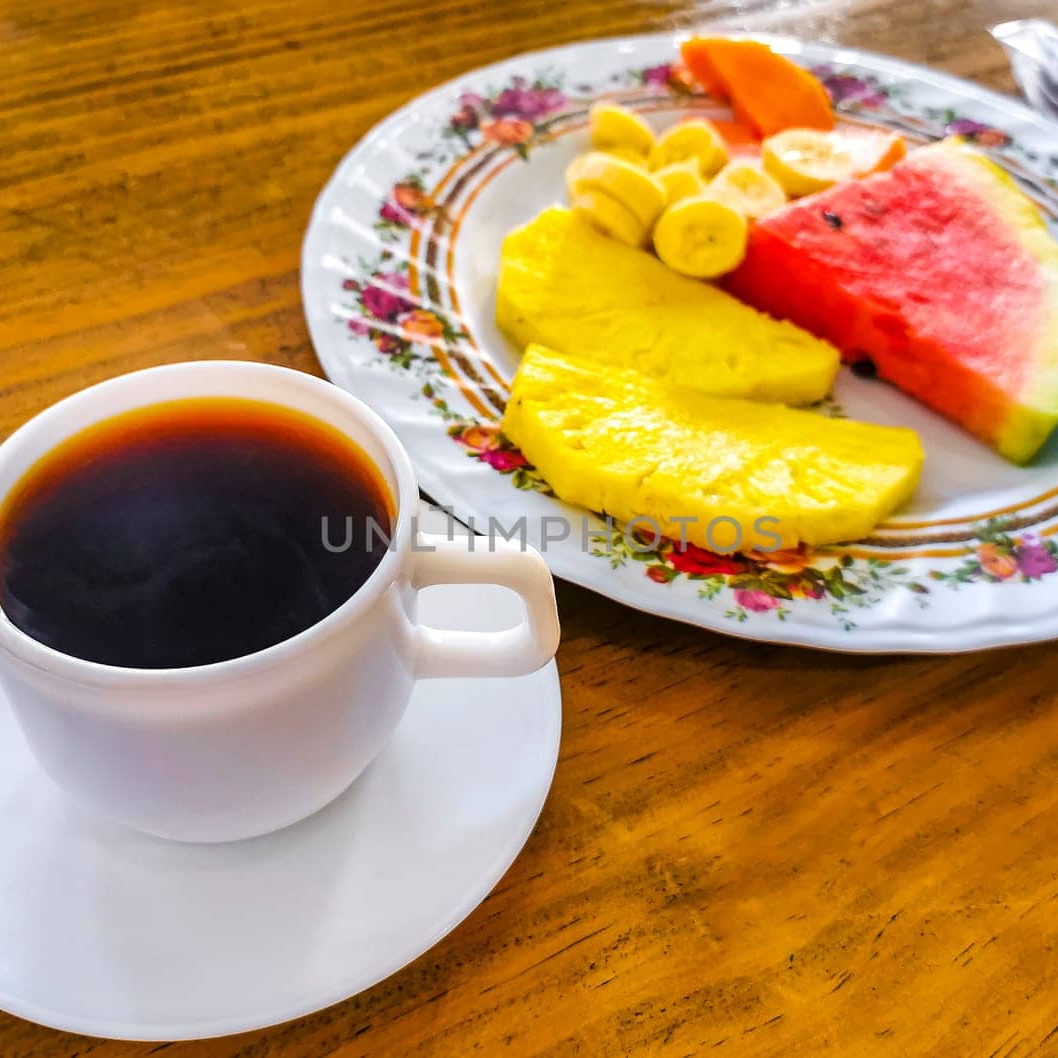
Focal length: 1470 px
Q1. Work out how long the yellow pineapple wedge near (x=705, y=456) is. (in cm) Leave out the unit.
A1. 10.0

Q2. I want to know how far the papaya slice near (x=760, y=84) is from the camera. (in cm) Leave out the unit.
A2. 49.0

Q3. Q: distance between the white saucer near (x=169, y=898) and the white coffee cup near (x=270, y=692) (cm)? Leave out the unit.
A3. 4.7

